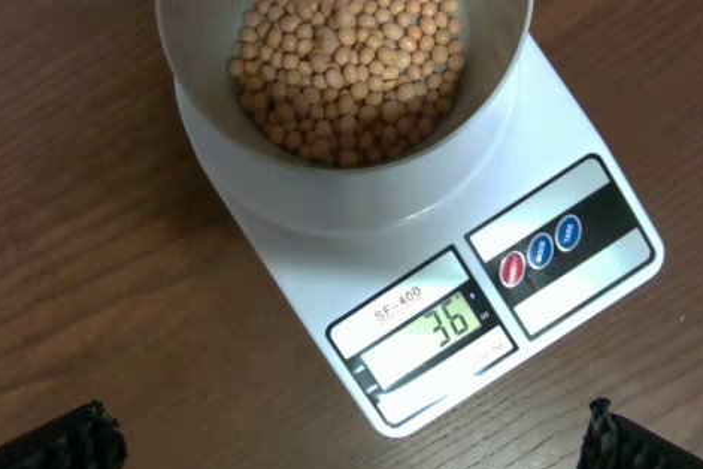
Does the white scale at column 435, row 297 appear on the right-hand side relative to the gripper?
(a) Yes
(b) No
(a) Yes
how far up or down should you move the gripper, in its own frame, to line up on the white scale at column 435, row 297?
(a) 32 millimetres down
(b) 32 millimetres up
(a) 32 millimetres down
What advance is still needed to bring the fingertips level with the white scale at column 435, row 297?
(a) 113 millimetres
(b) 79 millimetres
(a) 113 millimetres
